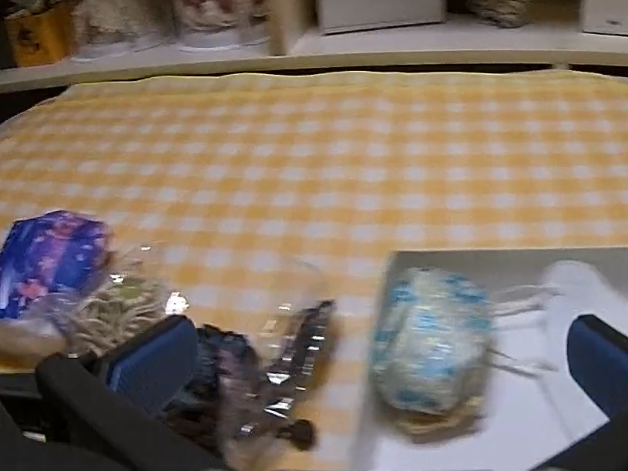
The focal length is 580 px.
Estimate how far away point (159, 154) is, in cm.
58.6
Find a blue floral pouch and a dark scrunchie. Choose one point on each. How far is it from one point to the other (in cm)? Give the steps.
Blue floral pouch: pixel (433, 348), depth: about 31.0 cm
Dark scrunchie: pixel (221, 356), depth: about 32.6 cm
Difference across the image: about 12.7 cm
Depth difference = 32.6 - 31.0 = 1.6 cm
Straight-line distance = sqrt(difference across the image^2 + depth difference^2) = sqrt(12.7^2 + 1.6^2) = 12.8 cm
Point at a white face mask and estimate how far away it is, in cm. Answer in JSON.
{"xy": [583, 298], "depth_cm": 37.0}
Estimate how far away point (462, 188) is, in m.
0.52
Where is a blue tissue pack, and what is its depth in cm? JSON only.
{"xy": [44, 275], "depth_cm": 37.8}
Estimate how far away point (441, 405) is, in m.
0.30
